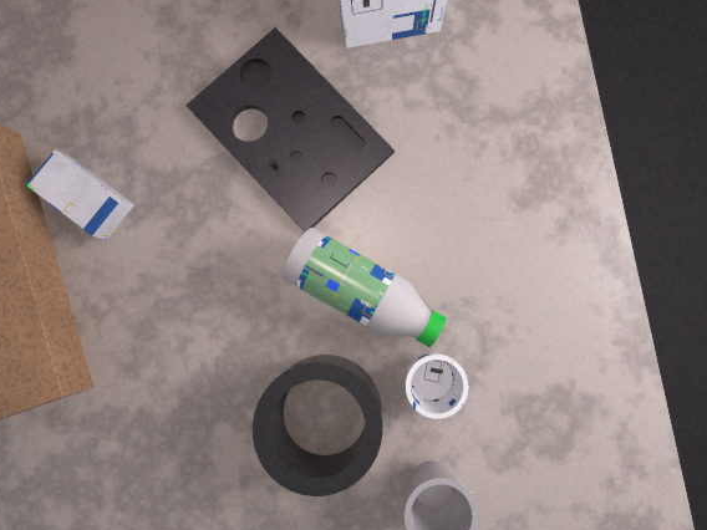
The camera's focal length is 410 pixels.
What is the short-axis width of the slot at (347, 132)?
Approximately 0.5 inches.
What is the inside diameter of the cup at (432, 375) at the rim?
Approximately 1.7 inches.
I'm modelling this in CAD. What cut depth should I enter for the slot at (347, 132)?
Approximately 0.2 inches.
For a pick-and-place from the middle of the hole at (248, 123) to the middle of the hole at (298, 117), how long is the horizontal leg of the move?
Approximately 1.9 inches.
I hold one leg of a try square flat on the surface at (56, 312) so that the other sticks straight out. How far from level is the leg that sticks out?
Approximately 0 degrees.
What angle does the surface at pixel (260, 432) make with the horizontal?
Approximately 0 degrees.
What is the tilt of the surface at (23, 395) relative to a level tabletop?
Approximately 0 degrees.
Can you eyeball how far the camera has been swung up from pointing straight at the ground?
Approximately 6 degrees.
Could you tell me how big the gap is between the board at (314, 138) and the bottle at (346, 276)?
Approximately 0.3 inches.
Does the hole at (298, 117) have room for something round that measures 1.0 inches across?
No.
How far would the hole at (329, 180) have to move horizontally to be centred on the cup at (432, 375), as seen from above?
Approximately 8.1 inches.
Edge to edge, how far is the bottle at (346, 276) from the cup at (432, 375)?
Approximately 0.2 inches.
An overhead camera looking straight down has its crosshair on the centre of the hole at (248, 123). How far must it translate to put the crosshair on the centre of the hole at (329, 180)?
Approximately 3.7 inches.
